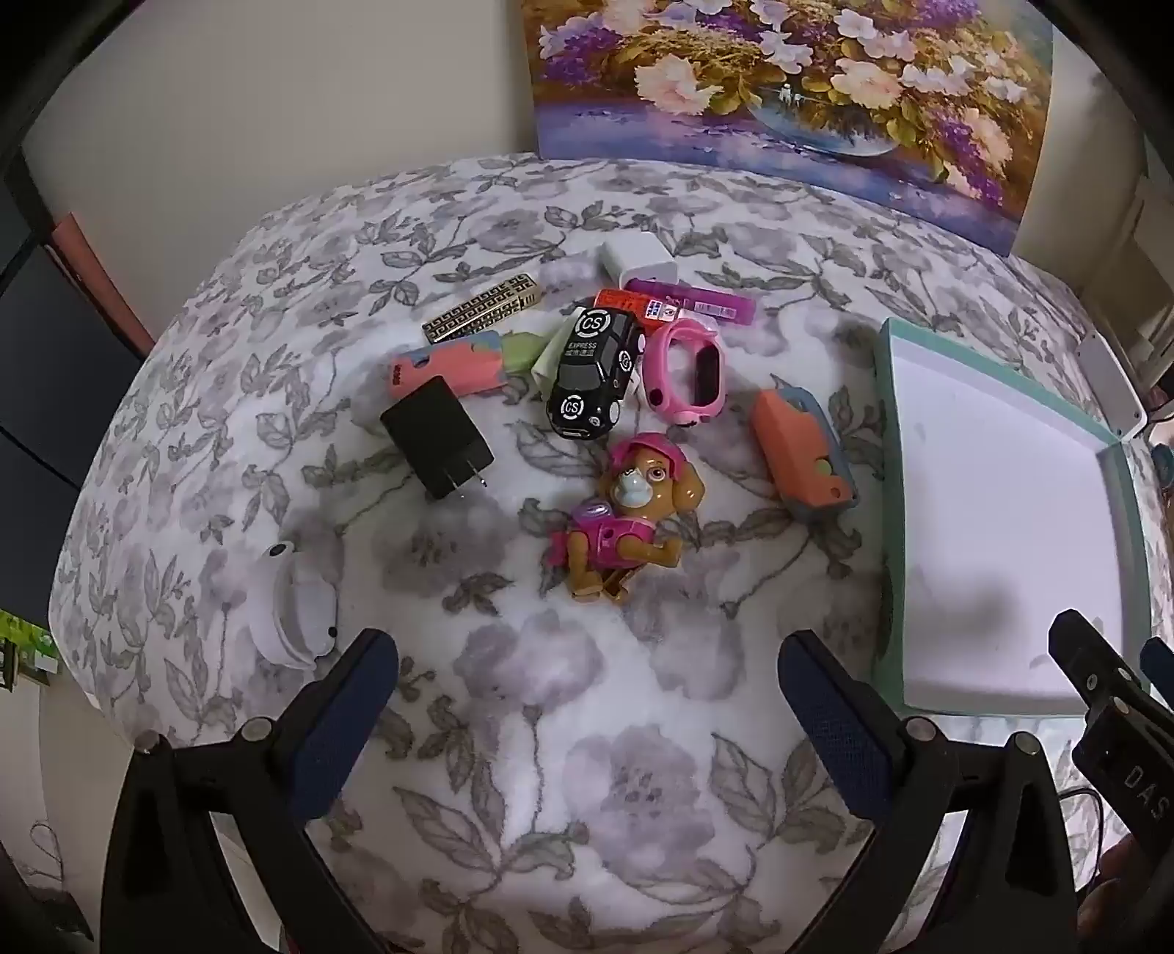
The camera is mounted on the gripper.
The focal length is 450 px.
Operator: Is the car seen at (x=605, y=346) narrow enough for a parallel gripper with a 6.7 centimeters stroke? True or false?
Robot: true
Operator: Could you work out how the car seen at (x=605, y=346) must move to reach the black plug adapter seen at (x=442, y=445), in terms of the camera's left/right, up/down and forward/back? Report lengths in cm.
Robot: left 8 centimeters / down 4 centimeters / forward 2 centimeters
